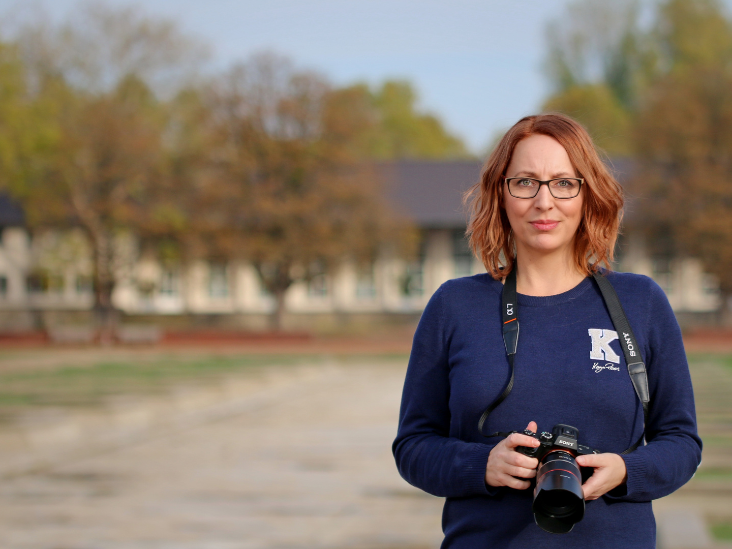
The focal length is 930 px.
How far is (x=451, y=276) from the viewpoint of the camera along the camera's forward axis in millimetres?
48753

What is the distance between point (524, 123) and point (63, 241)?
44743 millimetres

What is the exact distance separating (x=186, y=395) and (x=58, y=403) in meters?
2.37

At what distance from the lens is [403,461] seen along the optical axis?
254 centimetres

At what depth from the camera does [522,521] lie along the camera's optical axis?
7.60ft

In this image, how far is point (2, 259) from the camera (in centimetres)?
5198

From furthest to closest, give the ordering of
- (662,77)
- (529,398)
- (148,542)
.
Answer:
1. (662,77)
2. (148,542)
3. (529,398)

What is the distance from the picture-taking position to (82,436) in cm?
1366

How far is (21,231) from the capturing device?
2056 inches

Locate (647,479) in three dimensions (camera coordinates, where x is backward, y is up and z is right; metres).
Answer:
(-2.29, -0.51, 0.70)

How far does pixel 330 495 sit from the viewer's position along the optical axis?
9526mm

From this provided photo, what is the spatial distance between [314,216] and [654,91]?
17.8 meters

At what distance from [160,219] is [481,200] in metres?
41.1

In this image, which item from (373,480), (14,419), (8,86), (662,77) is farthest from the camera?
(662,77)

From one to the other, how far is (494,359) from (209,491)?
7854 mm

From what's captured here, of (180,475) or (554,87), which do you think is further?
(554,87)

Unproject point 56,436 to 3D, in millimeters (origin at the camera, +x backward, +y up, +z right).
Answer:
(-13256, -2320, -4418)

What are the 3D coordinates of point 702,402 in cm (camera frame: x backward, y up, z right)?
(-1729, -240, 630)

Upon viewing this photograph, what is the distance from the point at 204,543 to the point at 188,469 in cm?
366

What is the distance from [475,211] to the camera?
270 centimetres

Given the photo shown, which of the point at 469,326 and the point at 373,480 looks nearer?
the point at 469,326

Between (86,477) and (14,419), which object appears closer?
(86,477)

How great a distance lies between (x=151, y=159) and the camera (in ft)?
136
